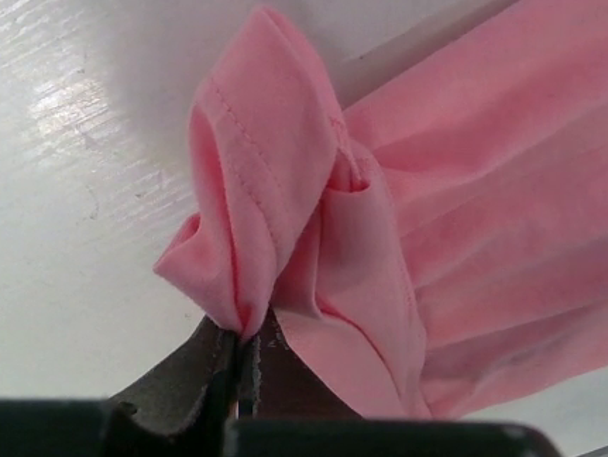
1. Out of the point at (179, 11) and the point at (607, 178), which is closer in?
the point at (179, 11)
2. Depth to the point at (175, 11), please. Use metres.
0.127 m
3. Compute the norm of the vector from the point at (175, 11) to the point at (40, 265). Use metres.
0.091 m
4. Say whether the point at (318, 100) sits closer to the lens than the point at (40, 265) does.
yes
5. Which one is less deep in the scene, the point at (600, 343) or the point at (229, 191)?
the point at (229, 191)
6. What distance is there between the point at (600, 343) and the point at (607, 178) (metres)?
0.090 m
